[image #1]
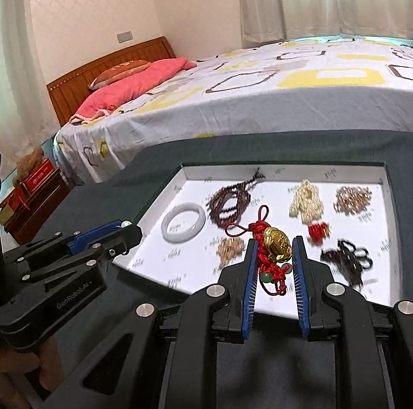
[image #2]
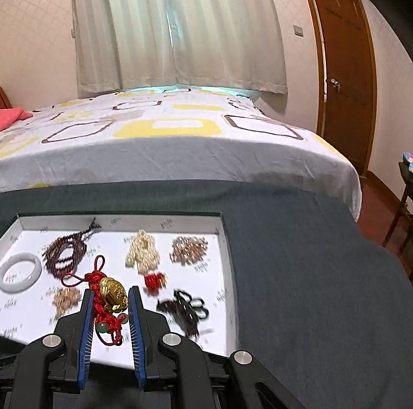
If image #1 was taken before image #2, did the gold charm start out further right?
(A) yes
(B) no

(A)

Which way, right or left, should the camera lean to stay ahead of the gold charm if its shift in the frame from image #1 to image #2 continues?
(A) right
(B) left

(B)

